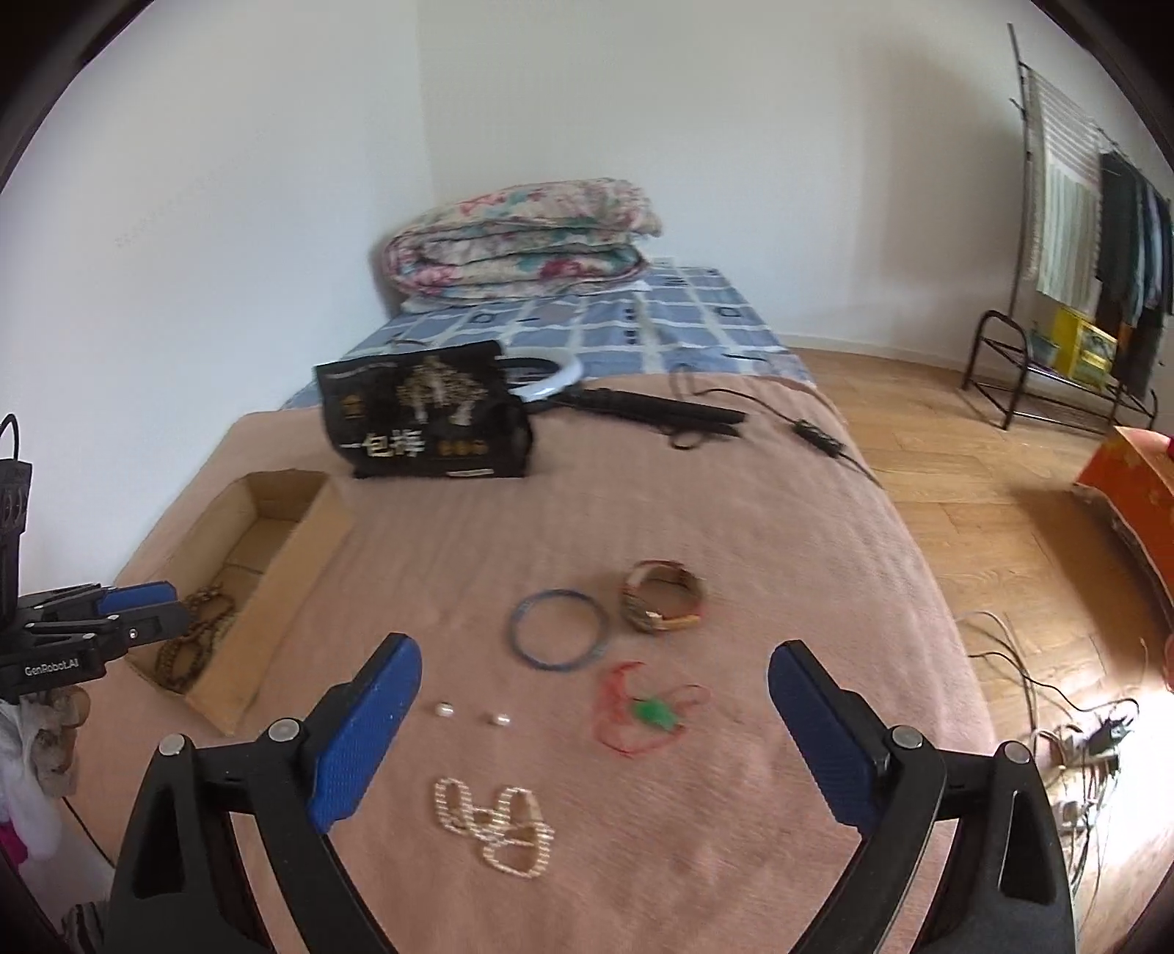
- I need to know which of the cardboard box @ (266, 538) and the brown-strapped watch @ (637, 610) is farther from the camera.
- The cardboard box is the more distant one.
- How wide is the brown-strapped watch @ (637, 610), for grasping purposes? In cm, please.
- Maybe 6cm.
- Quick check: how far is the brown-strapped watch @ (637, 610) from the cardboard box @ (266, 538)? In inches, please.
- Just about 16in.
